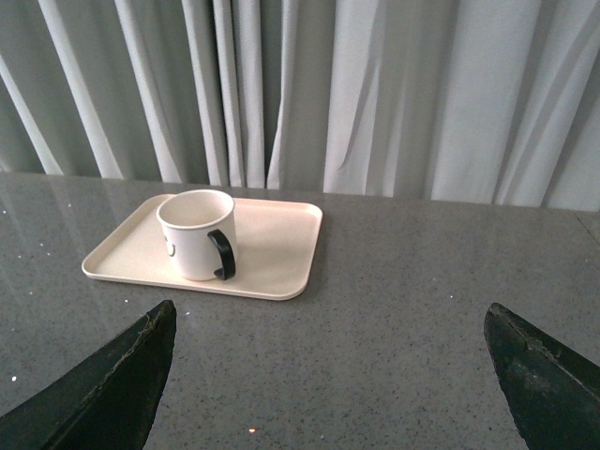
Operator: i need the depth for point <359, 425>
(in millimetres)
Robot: About 317 millimeters.
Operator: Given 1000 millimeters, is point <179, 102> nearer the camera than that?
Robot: Yes.
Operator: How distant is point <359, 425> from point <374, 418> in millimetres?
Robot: About 15 millimeters.
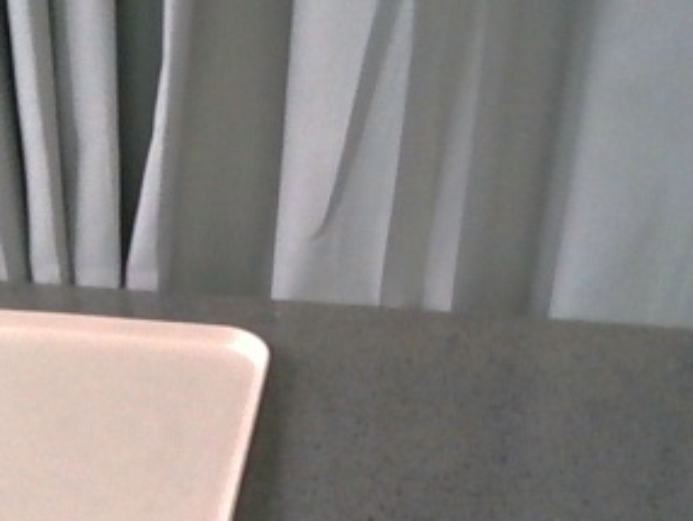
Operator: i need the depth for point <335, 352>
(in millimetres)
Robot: About 634 millimeters.
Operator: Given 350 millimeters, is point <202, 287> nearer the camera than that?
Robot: No.
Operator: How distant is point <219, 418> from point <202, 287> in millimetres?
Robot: About 174 millimeters.
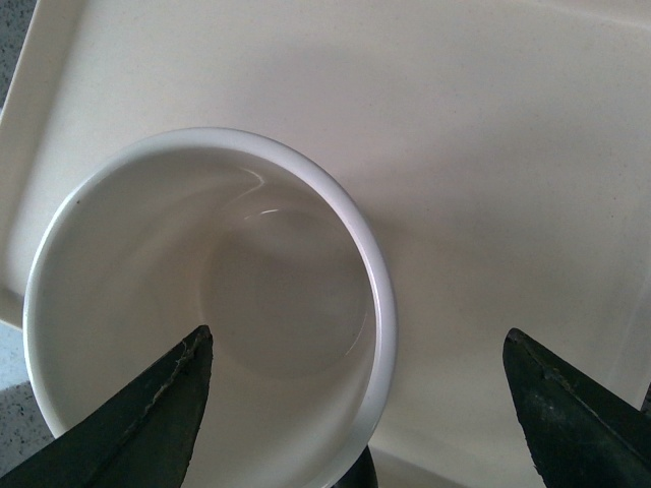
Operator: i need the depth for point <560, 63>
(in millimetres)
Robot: About 167 millimeters.
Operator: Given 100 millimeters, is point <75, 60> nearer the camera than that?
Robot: No.
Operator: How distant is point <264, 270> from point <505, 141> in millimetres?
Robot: About 116 millimeters.
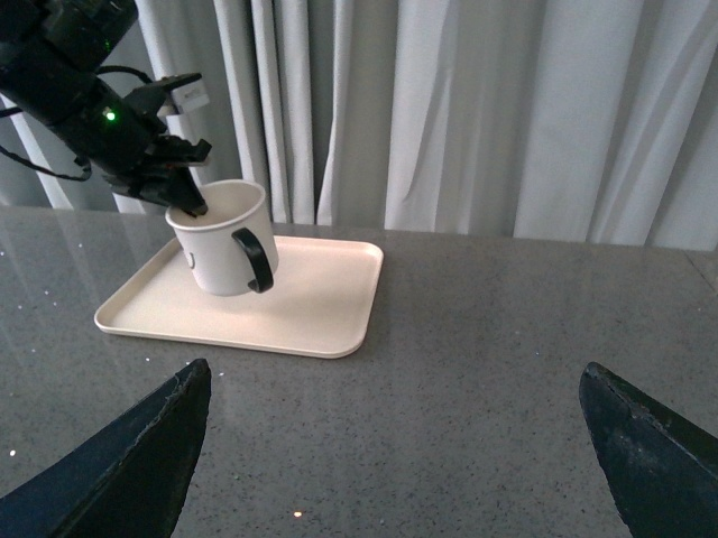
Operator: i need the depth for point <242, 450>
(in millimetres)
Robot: About 361 millimeters.
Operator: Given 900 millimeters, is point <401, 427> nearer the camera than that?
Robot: Yes.
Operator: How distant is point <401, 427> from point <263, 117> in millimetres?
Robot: About 468 millimeters.
